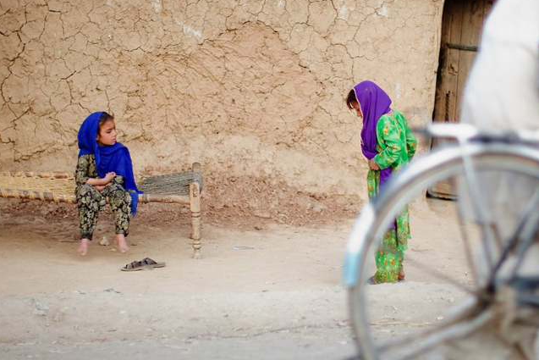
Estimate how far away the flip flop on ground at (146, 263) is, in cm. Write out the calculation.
Endpoints: (121, 268), (165, 262)
Actual span ≈ 29.6 cm
Span in pixels = √((165 - 121)² + (268 - 262)²) = 44 px
Focal length ≈ 830 px
Depth = focal length · actual span / span in pixels = 830 · 29.6 / 44 = 558.4 cm
